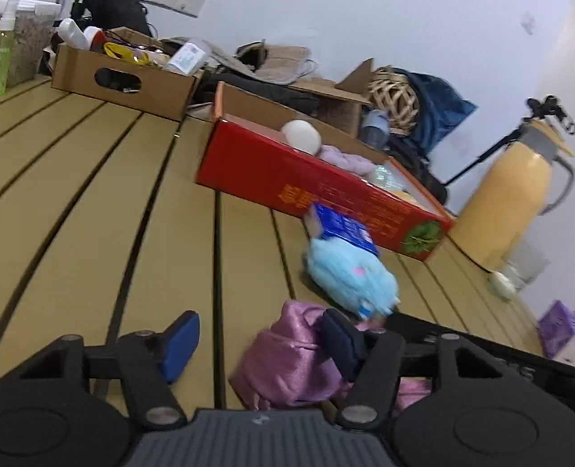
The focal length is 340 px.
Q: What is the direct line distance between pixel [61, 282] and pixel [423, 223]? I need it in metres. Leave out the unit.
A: 0.386
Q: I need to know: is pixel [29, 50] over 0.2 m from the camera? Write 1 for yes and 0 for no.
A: 1
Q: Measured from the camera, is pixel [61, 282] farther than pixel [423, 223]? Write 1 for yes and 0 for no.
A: 0
